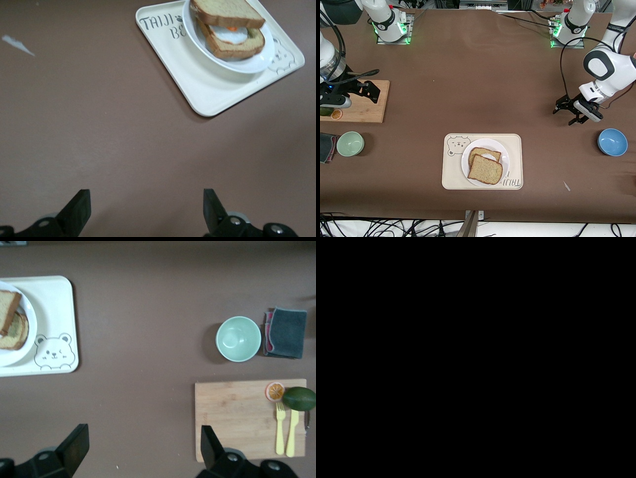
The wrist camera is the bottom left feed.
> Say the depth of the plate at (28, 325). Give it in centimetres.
51.4 cm
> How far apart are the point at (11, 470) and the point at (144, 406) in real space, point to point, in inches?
18.5 in
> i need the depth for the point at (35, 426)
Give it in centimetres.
55.6 cm
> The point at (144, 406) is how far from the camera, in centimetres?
56.2 cm
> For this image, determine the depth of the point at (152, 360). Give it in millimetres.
553 mm
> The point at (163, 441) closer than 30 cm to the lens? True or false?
false
